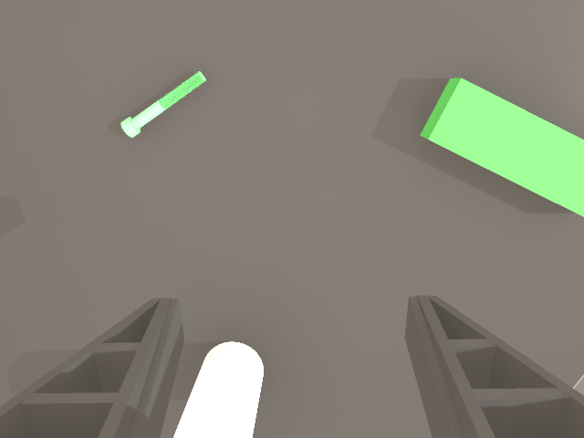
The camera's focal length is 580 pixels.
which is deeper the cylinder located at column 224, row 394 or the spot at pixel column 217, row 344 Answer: The spot at pixel column 217, row 344.
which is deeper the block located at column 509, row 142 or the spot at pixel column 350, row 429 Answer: The spot at pixel column 350, row 429.
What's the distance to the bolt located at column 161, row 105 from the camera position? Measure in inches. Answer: 7.6 inches.
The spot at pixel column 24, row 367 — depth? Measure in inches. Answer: 8.7 inches.
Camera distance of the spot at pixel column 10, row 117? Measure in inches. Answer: 7.9 inches.
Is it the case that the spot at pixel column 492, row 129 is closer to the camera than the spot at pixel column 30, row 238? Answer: Yep.
